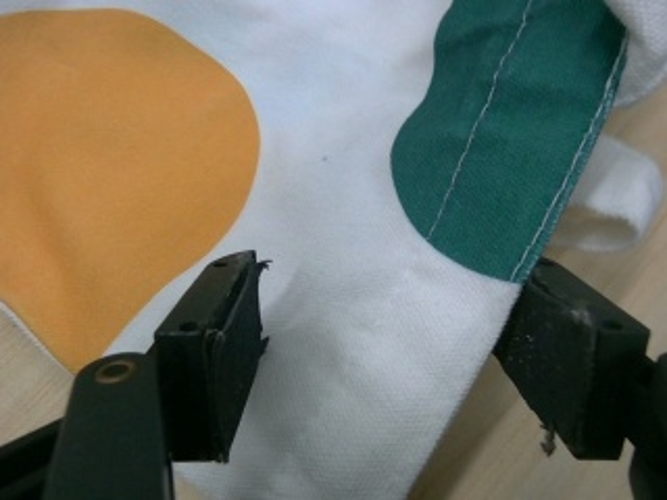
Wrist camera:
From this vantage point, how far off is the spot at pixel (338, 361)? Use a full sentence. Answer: The camera sees the spot at pixel (338, 361) at a depth of 9.5 centimeters.
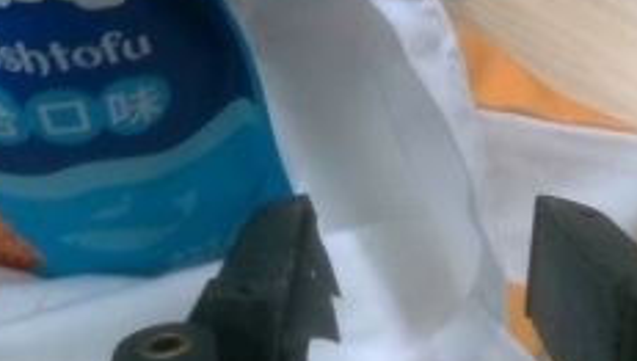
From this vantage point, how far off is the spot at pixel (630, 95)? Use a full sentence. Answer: The camera sees the spot at pixel (630, 95) at a depth of 26.3 centimeters.
